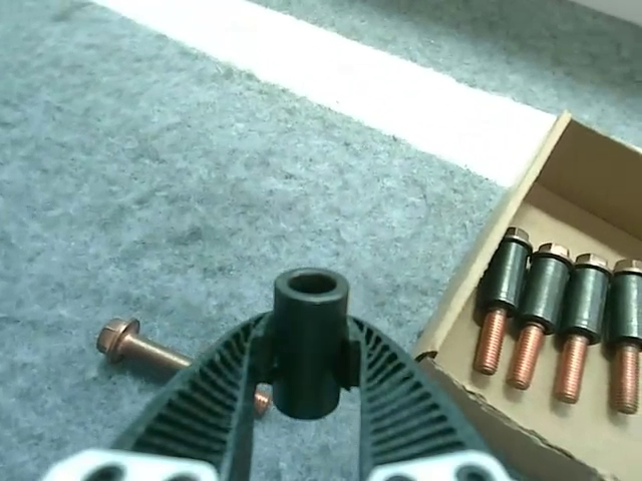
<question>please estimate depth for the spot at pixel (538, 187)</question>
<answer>Roughly 0.267 metres.</answer>
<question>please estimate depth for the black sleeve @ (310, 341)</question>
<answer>Roughly 0.104 metres.</answer>
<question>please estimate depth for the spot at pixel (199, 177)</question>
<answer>Roughly 0.244 metres.</answer>
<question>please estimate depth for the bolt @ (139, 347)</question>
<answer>Roughly 0.187 metres.</answer>
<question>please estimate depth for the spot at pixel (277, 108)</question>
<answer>Roughly 0.276 metres.</answer>
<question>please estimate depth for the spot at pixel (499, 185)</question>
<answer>Roughly 0.265 metres.</answer>
